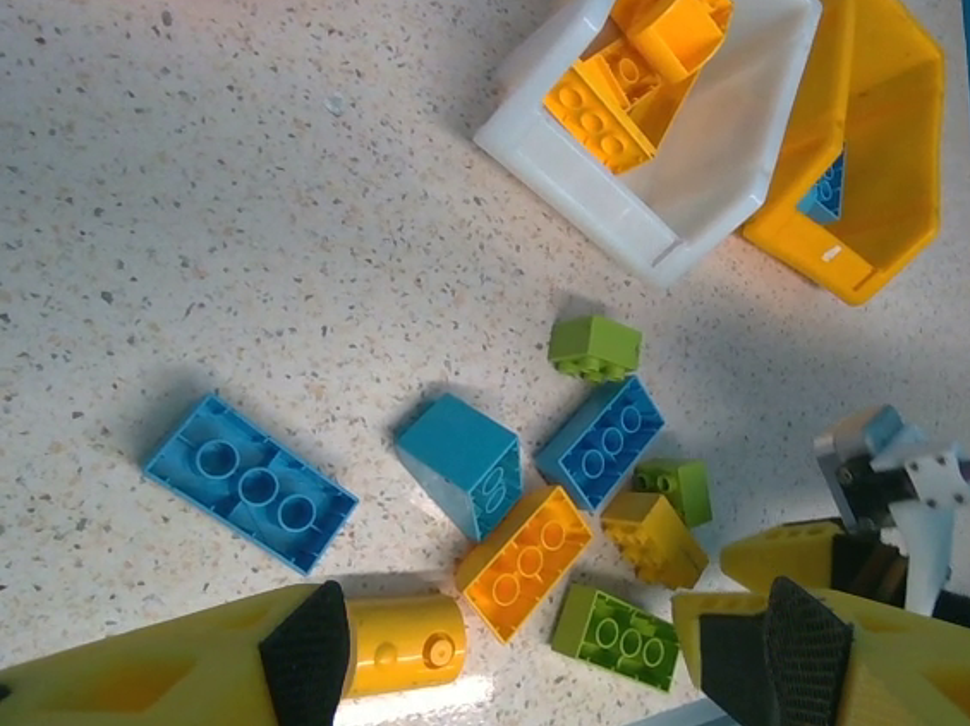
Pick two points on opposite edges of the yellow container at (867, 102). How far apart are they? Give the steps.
True size ≈ 18.4 cm
Edges: (822, 285), (909, 12)
Size in pixels = √((909 − 822)² + (285 − 12)²) = 287 px
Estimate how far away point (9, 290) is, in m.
0.206
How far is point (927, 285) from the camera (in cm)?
57.7
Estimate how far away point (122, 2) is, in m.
0.232
